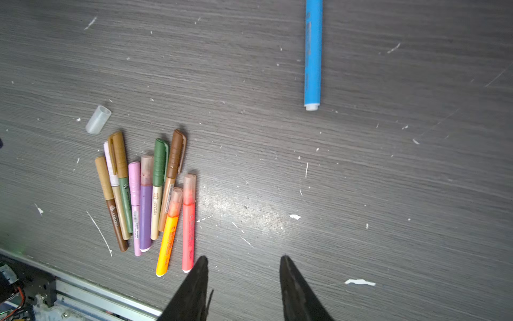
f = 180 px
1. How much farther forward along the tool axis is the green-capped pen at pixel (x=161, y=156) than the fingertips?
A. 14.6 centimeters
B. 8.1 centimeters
A
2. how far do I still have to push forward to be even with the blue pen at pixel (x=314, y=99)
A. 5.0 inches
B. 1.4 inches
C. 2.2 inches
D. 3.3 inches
A
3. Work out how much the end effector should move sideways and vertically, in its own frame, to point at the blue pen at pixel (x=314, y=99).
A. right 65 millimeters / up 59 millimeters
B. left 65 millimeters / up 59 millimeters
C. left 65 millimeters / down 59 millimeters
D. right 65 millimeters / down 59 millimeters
A
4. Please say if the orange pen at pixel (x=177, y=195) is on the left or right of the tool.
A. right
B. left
B
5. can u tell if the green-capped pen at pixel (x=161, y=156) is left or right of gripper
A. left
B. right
A
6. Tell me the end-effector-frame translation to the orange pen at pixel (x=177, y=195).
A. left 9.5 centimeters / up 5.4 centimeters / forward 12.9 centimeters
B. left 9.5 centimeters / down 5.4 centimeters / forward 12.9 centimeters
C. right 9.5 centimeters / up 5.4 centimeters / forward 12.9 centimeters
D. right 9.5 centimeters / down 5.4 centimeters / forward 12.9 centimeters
B
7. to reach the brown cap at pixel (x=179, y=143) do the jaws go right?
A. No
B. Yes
A
